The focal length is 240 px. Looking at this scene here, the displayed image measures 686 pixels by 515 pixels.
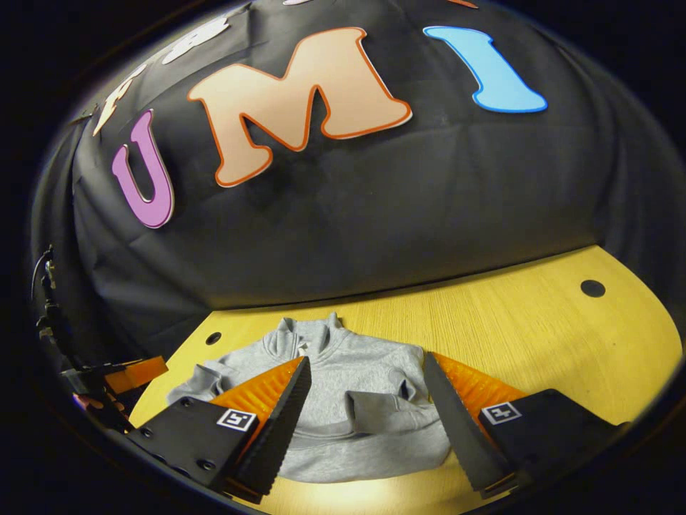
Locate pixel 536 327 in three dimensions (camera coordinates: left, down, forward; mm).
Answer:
(-264, 109, 218)

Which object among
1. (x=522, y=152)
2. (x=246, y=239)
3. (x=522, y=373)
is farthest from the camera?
(x=246, y=239)

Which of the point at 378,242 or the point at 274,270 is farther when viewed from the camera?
the point at 274,270

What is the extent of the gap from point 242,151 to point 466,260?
0.457 meters

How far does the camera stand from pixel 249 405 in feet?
0.255

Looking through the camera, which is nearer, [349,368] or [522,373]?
[522,373]

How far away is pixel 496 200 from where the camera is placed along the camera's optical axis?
1.011 feet

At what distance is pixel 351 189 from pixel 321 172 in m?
0.060

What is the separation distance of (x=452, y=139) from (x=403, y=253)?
0.238m

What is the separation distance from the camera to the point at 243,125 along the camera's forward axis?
320mm

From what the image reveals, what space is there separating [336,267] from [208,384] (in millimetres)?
343

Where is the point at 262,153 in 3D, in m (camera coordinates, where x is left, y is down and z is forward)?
(0.145, -0.205, 0.347)

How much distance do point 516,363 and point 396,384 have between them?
0.153 m

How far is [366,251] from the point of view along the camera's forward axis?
39.1 centimetres

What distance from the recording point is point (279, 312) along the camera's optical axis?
0.490 m

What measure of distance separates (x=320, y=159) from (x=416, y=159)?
0.154 meters

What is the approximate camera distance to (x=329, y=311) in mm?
435

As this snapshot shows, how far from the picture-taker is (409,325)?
0.332m

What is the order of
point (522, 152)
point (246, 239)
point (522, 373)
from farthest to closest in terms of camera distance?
point (246, 239)
point (522, 152)
point (522, 373)

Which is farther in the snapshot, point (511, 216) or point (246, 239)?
point (246, 239)

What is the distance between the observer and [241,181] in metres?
0.374

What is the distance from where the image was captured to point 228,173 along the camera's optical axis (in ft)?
1.207

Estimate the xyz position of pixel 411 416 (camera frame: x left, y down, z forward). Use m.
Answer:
(-0.064, 0.183, 0.172)
